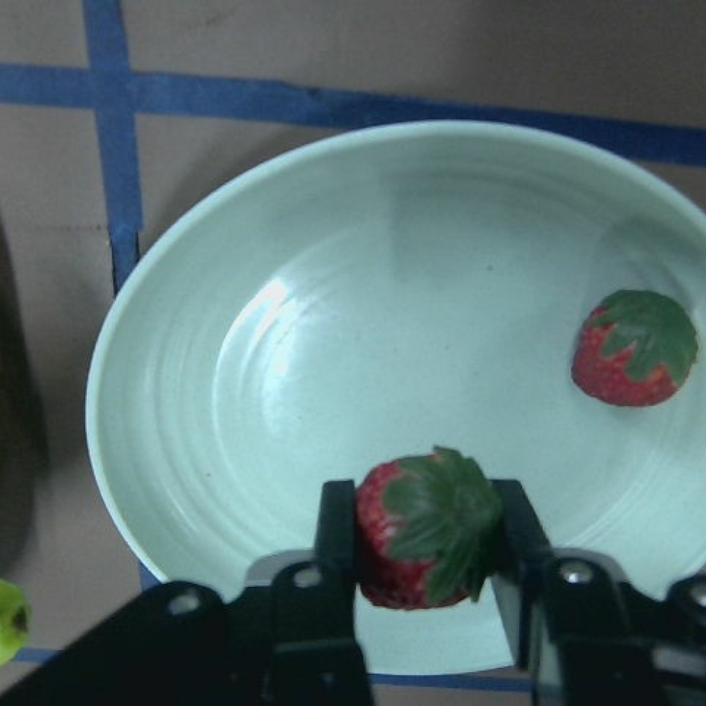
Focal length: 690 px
Q1. Would swinging the camera left bring the small red strawberry at column 636, row 353 closer to the middle of the image?
A1. no

Q2. Someone directly behind the camera, looking where it looks, wants to face the small red strawberry at column 636, row 353. Should they turn right or left?
A2. right

